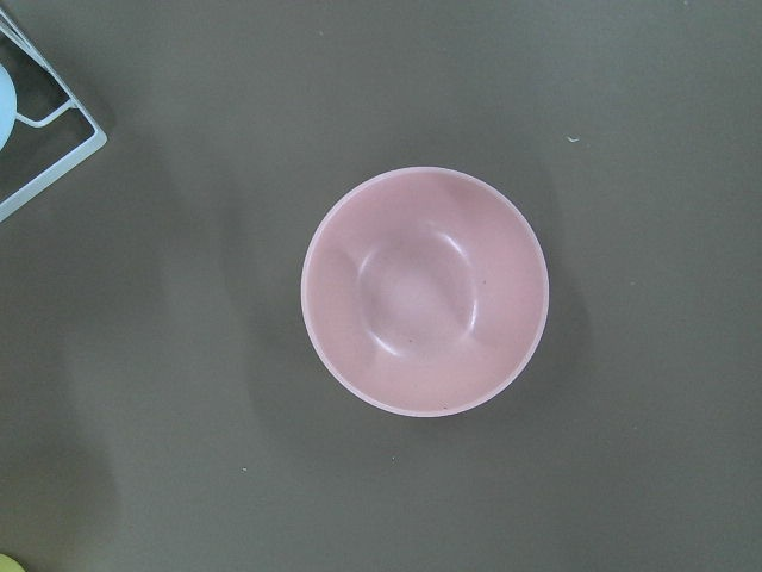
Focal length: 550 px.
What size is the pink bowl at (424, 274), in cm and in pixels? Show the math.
Actual span ≈ 13.4 cm
Edge pixels: (425, 167), (425, 416)
Apparent span = 416 − 167 = 249 px
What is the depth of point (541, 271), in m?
0.303
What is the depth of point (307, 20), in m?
0.360
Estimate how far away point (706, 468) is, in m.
0.358
